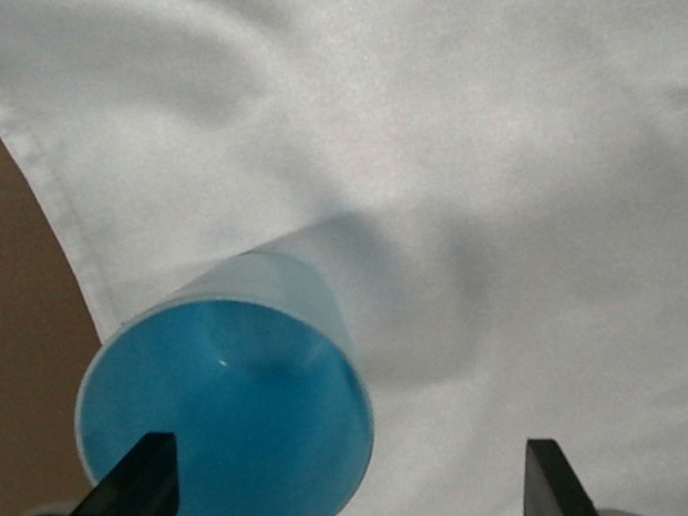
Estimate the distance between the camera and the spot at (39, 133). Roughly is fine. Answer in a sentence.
Seen from the camera, the spot at (39, 133) lies at a depth of 228 mm.
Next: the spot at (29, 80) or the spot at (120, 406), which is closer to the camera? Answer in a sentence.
Looking at the spot at (29, 80) and the spot at (120, 406), what sits nearer the lens is the spot at (120, 406).
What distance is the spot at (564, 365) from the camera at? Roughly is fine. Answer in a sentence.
The z-distance from the camera to the spot at (564, 365) is 235 mm.
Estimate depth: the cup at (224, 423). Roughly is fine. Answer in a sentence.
From the lens, the cup at (224, 423) is about 212 mm away.
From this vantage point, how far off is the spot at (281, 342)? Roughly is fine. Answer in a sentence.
From the lens, the spot at (281, 342) is about 239 mm away.
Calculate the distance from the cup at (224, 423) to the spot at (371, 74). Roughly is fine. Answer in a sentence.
The vector from the cup at (224, 423) to the spot at (371, 74) has a length of 134 mm.
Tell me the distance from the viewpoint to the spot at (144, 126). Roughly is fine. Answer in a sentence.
The z-distance from the camera to the spot at (144, 126) is 224 mm.
